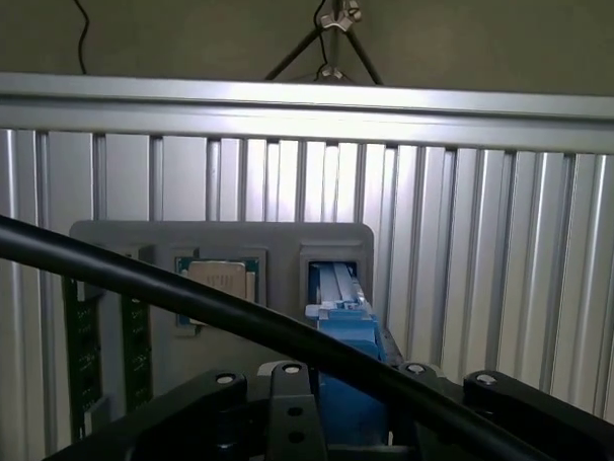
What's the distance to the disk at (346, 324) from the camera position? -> 12.0 cm
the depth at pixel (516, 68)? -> 110.9 cm
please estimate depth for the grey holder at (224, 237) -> 26.6 cm
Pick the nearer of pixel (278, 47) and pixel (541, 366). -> pixel (541, 366)
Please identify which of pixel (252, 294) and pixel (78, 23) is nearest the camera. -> pixel (252, 294)
